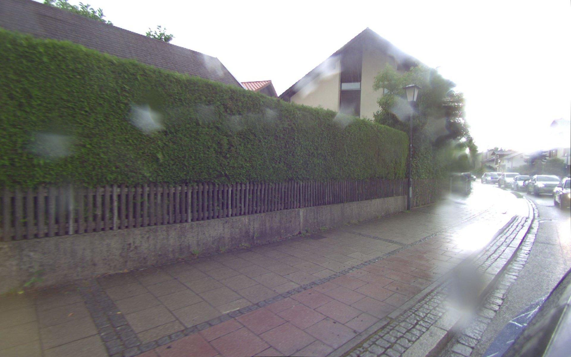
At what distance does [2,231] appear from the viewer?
3017 mm

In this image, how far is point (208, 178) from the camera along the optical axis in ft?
15.0

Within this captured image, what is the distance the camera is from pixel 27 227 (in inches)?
123

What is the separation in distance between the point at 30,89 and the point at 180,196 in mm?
2060

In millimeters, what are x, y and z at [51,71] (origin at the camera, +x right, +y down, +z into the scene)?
(-2495, -1073, 3192)

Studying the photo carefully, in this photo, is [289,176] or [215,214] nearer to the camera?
[215,214]

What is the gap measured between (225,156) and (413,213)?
692 centimetres

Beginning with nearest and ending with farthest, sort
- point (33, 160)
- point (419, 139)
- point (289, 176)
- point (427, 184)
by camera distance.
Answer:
1. point (33, 160)
2. point (289, 176)
3. point (419, 139)
4. point (427, 184)

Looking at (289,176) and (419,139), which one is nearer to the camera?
(289,176)

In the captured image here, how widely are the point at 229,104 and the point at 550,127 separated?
67.0 m

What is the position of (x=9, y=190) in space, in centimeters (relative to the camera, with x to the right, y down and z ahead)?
(-280, 15, 305)

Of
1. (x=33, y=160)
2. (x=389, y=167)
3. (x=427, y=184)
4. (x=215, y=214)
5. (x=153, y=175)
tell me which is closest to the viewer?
(x=33, y=160)

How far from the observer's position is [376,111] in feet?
39.5

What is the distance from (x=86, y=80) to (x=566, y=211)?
1690 cm

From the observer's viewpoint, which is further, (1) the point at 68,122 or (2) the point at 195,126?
(2) the point at 195,126

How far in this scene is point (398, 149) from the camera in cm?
917

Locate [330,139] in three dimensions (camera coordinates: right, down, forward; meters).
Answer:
(1.11, -0.78, 6.75)

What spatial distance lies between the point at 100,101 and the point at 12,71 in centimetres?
79

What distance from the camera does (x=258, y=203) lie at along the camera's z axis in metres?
5.39

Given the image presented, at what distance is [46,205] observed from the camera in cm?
327

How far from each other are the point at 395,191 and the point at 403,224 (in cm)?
237

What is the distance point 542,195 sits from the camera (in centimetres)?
2076

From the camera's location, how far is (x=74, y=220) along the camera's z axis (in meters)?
3.50
